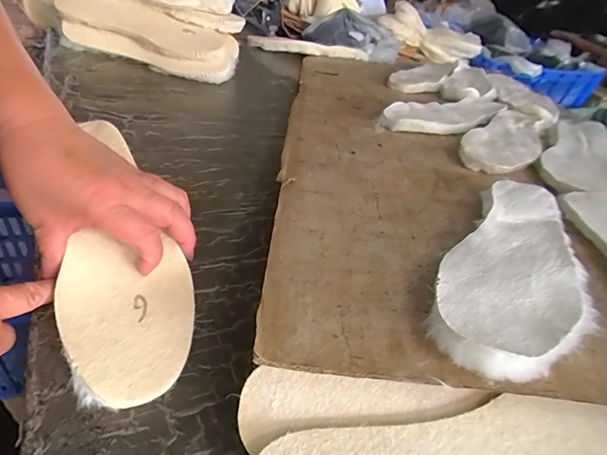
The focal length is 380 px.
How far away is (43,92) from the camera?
292 millimetres

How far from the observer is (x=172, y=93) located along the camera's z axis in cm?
61.9

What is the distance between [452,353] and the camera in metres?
0.235

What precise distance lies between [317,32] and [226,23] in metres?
0.373

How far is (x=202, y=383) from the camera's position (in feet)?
0.916

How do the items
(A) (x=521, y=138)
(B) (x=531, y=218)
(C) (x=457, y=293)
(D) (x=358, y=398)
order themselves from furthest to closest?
1. (A) (x=521, y=138)
2. (B) (x=531, y=218)
3. (C) (x=457, y=293)
4. (D) (x=358, y=398)

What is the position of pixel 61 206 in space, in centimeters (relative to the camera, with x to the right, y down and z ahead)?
(-16.8, -1.4, 26.6)

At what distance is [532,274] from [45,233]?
36.6cm

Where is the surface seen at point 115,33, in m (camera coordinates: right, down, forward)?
(-0.322, -0.332, 0.654)

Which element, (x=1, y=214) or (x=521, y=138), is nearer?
(x=521, y=138)

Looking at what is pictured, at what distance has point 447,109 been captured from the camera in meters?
0.649

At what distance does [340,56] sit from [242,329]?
0.750 m

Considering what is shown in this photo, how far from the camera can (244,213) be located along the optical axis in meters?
0.441

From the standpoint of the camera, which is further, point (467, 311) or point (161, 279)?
point (161, 279)

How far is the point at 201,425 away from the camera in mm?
258

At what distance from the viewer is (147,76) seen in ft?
2.139

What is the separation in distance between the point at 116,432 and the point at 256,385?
0.093 meters

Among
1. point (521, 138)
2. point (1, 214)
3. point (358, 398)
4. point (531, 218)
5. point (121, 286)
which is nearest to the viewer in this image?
point (358, 398)

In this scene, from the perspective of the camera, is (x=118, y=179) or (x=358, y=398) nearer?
(x=358, y=398)

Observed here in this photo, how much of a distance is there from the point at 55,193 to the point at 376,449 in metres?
0.263

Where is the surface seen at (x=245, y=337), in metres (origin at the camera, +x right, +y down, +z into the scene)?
(-0.048, 0.092, 0.318)

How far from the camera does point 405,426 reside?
8.92 inches

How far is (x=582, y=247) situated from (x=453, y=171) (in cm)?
16.2
